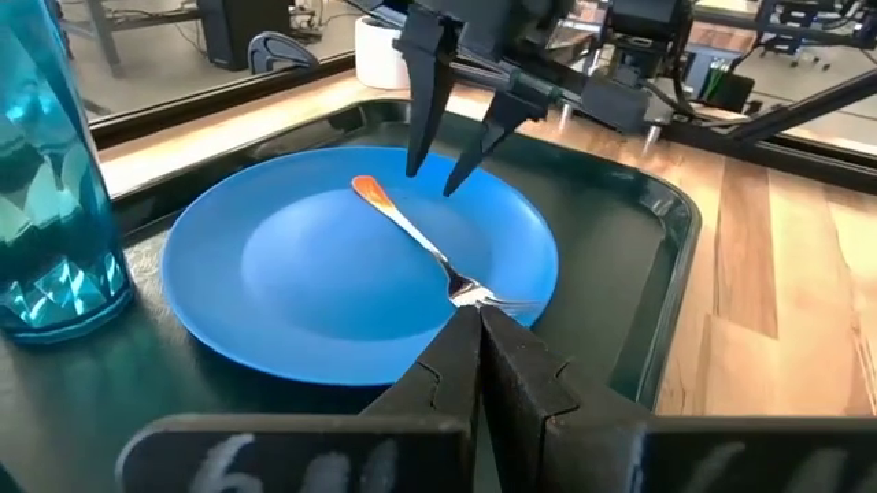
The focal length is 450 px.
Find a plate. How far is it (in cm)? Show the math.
Pixel: (306, 288)
Edge pixels: (162, 266), (557, 266)
Size in the image = 557 - 162 = 395 px
Physical size ≈ 23.7 cm
Depth = focal length × physical size / size in the image = 450 × 23.7 / 395 = 27.0 cm
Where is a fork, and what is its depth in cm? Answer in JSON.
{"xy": [467, 293], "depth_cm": 28.3}
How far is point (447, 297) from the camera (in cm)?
28.2
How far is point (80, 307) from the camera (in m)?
0.232
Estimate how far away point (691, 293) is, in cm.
31.6
